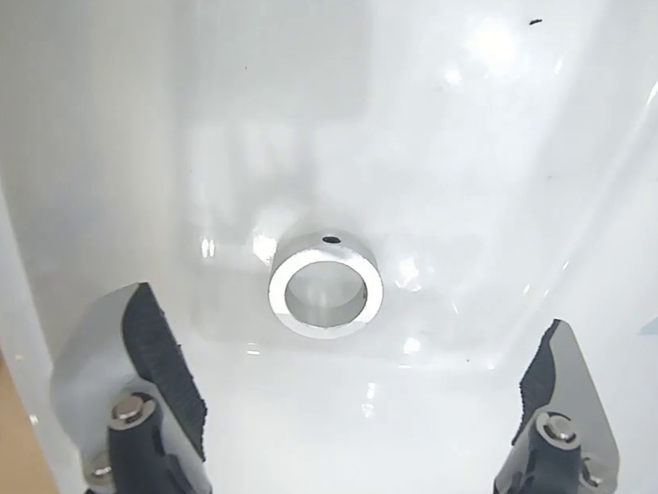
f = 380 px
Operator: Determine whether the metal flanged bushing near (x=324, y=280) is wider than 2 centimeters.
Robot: Yes.
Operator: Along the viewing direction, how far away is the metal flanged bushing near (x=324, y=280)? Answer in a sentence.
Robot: That's 17.3 centimeters.
